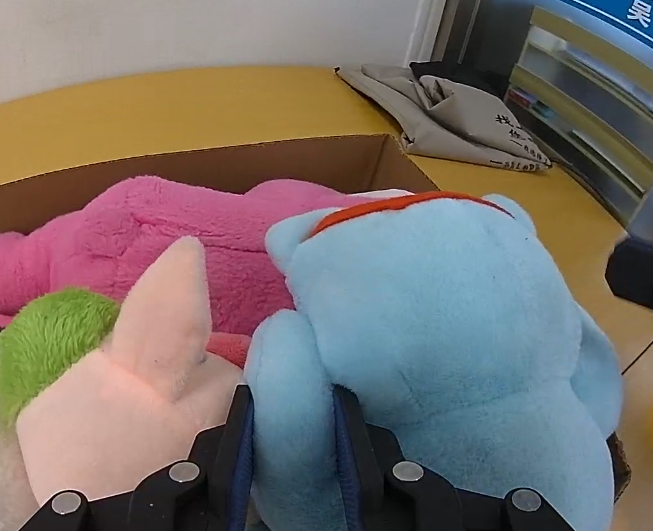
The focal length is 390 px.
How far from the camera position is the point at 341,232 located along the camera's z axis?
132mm

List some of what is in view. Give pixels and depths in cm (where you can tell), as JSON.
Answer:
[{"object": "blue plush toy", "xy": [438, 339], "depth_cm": 11.0}, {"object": "pink plush toy", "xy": [170, 237]}, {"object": "grey cloth bag", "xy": [457, 122], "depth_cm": 57.1}, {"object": "yellow table", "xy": [183, 103], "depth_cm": 55.3}]

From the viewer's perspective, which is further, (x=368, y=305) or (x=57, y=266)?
(x=57, y=266)

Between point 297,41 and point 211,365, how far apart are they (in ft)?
2.63

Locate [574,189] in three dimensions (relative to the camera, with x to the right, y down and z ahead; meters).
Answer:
(0.474, -0.152, 0.633)

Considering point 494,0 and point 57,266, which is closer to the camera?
point 57,266

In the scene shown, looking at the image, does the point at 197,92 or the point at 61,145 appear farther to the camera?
the point at 197,92

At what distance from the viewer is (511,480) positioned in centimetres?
9.3

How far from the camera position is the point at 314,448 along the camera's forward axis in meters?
0.10

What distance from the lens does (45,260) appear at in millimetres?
192

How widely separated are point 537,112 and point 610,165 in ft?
0.70

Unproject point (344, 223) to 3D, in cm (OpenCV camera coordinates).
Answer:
(0.6, -1.4, 13.4)

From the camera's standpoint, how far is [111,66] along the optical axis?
598 mm

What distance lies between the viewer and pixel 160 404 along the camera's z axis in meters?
0.10

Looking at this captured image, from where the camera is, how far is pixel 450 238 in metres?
0.12

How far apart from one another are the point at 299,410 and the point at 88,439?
0.06 meters

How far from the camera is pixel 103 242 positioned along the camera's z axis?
0.16 metres

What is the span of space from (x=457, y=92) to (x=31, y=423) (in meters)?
0.75
